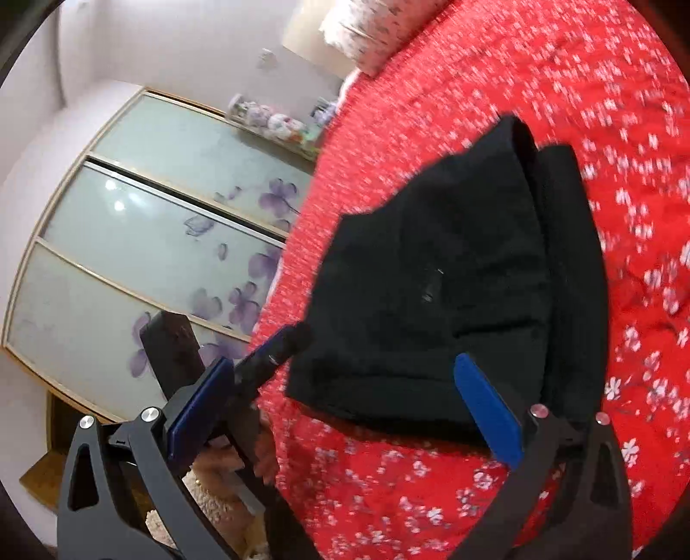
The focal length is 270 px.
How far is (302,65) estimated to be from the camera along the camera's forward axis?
1.416m

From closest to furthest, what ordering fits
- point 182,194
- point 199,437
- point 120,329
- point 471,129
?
point 199,437, point 471,129, point 120,329, point 182,194

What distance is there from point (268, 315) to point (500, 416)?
704 millimetres

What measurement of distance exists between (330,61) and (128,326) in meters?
2.176

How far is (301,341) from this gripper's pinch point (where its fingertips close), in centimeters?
8.1

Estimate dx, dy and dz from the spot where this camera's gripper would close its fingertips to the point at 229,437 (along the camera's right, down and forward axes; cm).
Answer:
(-10.5, 10.4, 6.4)

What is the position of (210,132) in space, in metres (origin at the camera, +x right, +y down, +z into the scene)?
(-1.154, -1.279, 1.809)

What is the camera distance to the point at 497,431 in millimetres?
68

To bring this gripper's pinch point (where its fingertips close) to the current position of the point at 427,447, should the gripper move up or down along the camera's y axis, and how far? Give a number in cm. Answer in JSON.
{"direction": "down", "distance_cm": 7.1}

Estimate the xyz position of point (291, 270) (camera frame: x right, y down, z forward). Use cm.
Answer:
(-14.3, -2.9, 70.9)

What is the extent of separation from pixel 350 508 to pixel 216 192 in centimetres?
206.8

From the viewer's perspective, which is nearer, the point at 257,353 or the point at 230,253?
the point at 257,353

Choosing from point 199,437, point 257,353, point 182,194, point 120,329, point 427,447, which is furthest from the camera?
point 182,194

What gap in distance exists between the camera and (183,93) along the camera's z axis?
1.641 m

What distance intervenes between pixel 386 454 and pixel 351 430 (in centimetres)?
5.6

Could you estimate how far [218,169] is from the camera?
5.912 feet

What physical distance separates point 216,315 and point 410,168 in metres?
1.649

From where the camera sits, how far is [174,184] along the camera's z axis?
1.608m

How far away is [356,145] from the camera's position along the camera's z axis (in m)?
0.653

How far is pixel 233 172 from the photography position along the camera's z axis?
6.108 feet

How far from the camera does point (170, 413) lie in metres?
0.066

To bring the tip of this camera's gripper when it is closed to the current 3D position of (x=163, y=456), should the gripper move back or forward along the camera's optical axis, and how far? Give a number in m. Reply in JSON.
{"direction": "back", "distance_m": 0.081}

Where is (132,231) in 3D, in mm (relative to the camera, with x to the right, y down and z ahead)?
(-1493, -348, 1409)

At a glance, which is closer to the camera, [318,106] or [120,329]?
[120,329]

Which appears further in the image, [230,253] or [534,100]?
[230,253]

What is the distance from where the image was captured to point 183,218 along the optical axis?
1618mm

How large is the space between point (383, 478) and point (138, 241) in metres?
1.986
